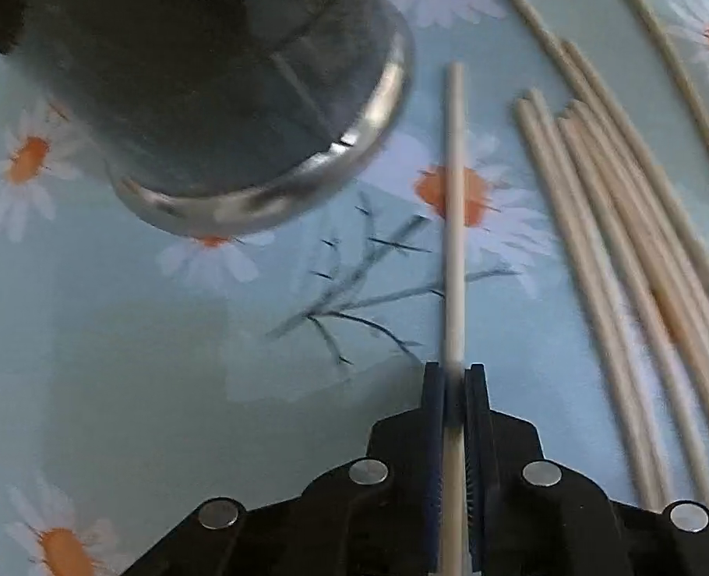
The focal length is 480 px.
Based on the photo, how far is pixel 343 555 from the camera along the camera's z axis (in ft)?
0.21

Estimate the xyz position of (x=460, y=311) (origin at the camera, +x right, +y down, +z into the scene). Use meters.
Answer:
(0.030, 0.007, 0.133)

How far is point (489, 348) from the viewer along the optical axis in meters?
0.13

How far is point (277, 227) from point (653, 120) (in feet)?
0.44

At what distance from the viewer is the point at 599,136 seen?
0.14 metres

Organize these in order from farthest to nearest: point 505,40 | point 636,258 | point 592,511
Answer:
point 505,40 → point 636,258 → point 592,511

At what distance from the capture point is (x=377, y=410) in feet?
0.43

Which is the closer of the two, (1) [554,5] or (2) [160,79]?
(2) [160,79]

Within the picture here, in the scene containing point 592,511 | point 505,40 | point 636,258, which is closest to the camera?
point 592,511

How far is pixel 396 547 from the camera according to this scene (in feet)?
0.23

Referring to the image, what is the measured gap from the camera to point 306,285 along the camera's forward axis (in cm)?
14.1

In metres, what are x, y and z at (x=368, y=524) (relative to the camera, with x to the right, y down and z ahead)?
(0.001, 0.041, 0.076)

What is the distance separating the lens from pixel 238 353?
0.456 ft

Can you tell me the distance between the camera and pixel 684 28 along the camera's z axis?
0.479 ft

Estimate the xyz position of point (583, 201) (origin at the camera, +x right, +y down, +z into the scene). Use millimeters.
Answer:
(70, -27, 135)

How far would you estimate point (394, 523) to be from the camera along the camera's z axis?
0.08 meters

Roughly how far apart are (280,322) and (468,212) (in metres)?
0.06

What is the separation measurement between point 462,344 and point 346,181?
60 millimetres

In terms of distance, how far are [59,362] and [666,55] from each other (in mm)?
255

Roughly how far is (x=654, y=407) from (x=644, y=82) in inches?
4.65

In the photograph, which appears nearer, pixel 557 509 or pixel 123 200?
pixel 557 509

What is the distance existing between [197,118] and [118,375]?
0.09m

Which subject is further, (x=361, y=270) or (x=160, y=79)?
(x=361, y=270)
